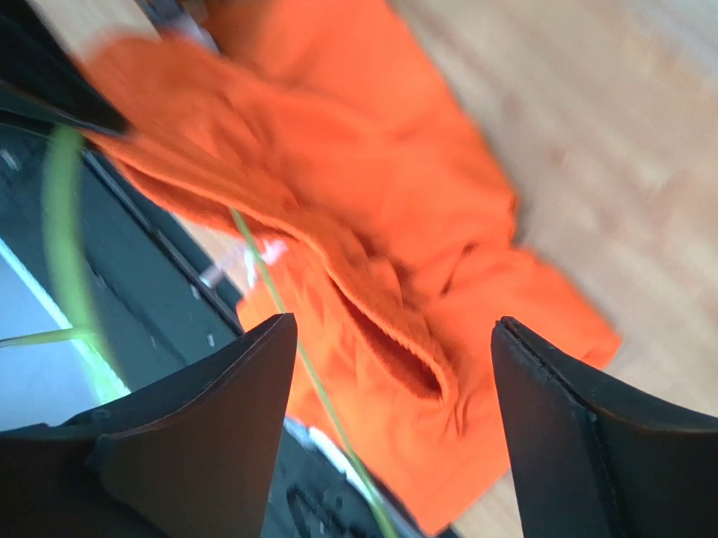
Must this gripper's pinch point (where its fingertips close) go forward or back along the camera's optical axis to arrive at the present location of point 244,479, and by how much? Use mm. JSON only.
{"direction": "back", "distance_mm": 47}

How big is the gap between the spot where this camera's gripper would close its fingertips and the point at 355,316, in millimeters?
174

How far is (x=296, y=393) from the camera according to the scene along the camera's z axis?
38.9 cm

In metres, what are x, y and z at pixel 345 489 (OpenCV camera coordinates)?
(-0.010, 0.185, 0.404)

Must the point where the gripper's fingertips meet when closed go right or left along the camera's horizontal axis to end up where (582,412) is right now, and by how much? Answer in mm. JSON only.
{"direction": "right", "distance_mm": 25}

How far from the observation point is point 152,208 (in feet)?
1.476

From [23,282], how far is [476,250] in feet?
1.431

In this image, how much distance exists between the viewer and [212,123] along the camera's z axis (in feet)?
1.205

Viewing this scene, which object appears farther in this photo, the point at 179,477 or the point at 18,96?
the point at 18,96

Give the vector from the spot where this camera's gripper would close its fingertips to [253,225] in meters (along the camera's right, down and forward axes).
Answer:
(-0.079, -0.046, 0.177)

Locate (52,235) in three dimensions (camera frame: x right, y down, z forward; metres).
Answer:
(-0.288, -0.032, 0.473)

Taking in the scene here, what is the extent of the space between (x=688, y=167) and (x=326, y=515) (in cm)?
39.0

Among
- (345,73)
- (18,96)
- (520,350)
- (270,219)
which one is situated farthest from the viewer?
(345,73)

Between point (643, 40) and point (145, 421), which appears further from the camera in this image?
point (643, 40)

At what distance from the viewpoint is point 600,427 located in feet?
0.215

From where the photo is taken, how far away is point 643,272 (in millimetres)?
333

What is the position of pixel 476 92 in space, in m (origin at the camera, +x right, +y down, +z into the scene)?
(0.090, -0.135, 0.360)

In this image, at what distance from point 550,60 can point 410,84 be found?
0.104 meters

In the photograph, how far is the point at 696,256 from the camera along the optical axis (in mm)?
322

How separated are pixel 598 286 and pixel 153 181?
0.309 meters

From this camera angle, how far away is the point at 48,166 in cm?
47.3

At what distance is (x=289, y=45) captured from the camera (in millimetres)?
368

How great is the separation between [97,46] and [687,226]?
0.453 meters

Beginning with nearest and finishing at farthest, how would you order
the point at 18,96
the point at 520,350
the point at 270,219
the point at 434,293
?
the point at 520,350
the point at 18,96
the point at 270,219
the point at 434,293

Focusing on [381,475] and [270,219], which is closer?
[270,219]

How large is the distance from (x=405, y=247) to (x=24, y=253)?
38.0 cm

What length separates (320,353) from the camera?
1.278 ft
